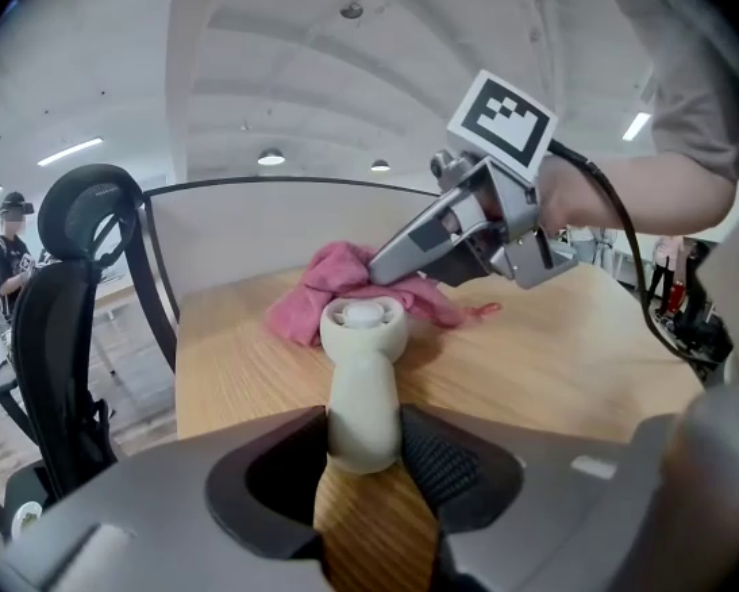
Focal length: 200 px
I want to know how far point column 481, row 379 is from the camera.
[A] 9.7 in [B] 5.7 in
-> [B] 5.7 in
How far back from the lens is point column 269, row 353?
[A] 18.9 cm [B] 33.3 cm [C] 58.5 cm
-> [A] 18.9 cm
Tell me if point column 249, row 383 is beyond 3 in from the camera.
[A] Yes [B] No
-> [A] Yes
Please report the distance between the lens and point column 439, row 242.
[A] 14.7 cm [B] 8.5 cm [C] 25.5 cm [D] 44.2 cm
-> [A] 14.7 cm
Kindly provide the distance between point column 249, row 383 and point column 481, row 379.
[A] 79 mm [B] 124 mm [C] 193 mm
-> [C] 193 mm
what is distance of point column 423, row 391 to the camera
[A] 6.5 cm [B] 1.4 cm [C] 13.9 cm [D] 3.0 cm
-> [C] 13.9 cm
